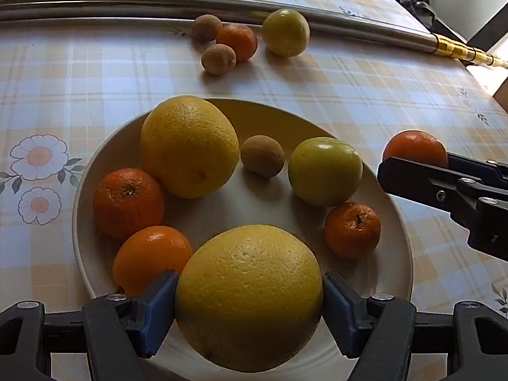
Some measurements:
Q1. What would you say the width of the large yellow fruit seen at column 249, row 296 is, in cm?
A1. 4.6

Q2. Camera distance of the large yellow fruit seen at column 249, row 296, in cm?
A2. 11.4

